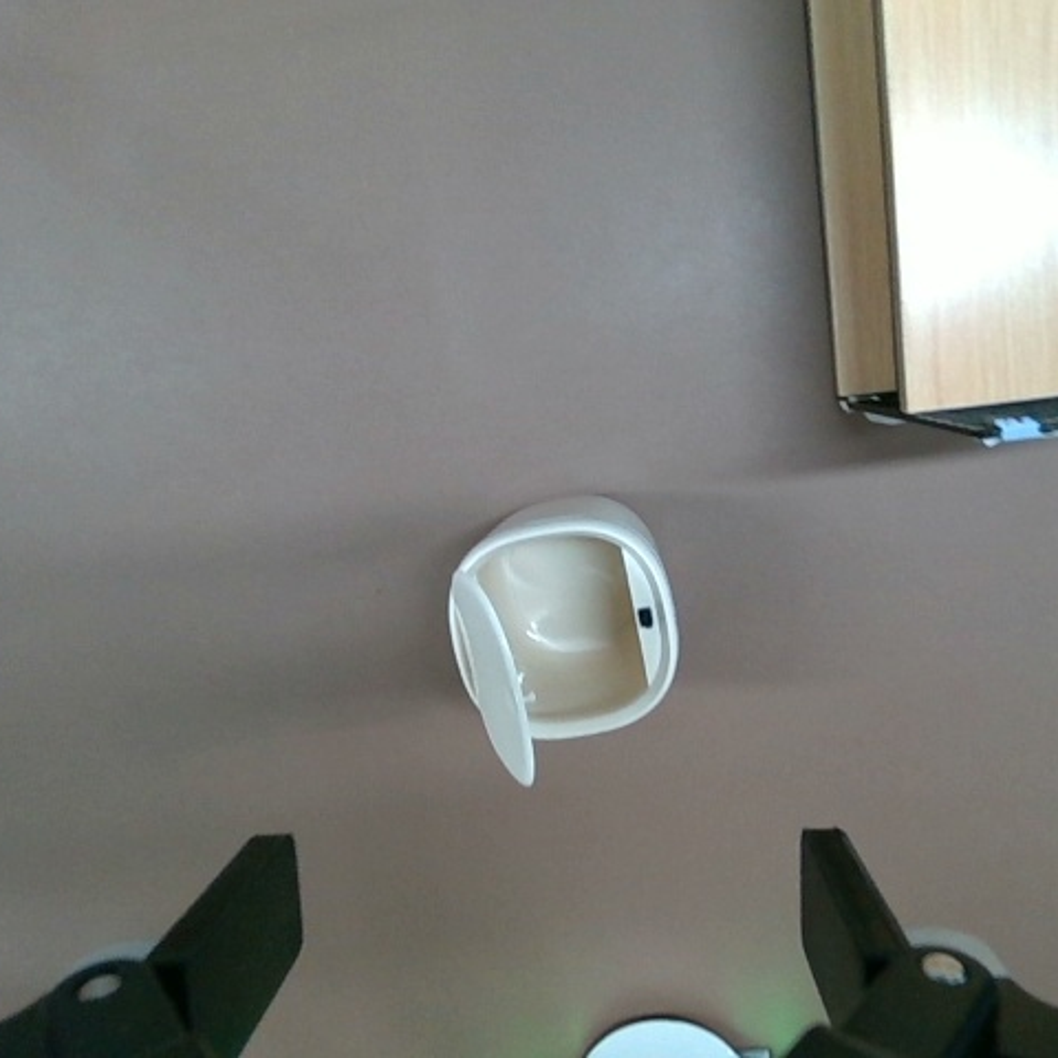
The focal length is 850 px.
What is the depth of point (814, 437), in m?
0.616
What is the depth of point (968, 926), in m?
0.690
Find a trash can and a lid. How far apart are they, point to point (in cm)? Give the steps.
Trash can: at (569, 613), depth ≈ 54.9 cm
Lid: at (492, 695), depth ≈ 50.5 cm
Difference across the image ≈ 6.2 cm
Depth difference = 54.9 - 50.5 = 4.4 cm
Distance = √(difference across the image² + depth difference²) = √(6.2² + 4.4²) = 7.6 cm
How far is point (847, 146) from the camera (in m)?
0.547
